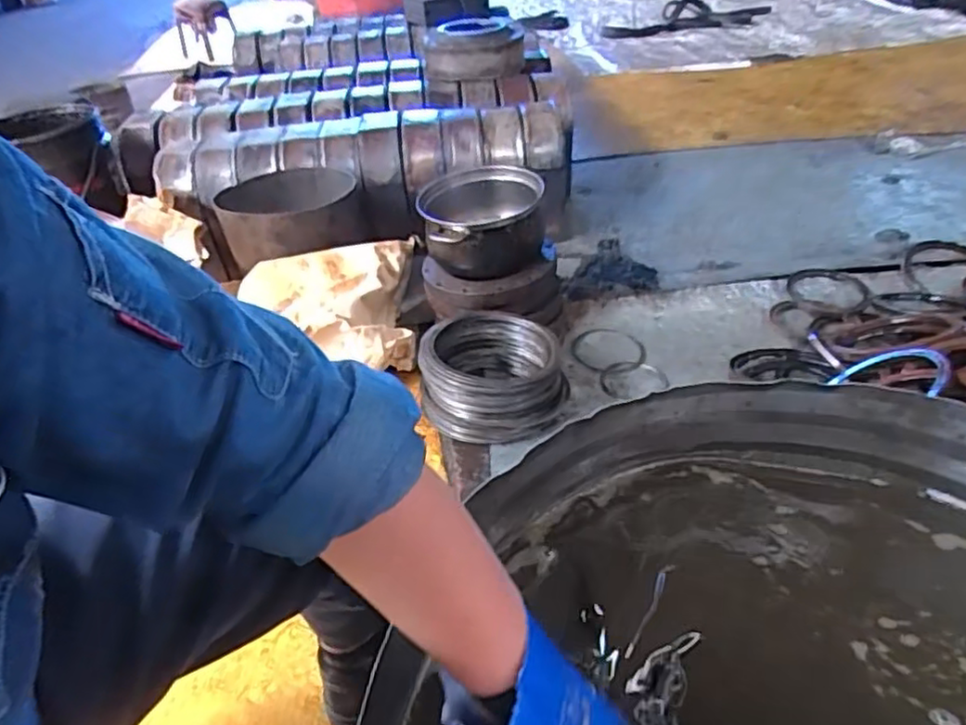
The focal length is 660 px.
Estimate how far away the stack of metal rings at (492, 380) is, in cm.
110.2
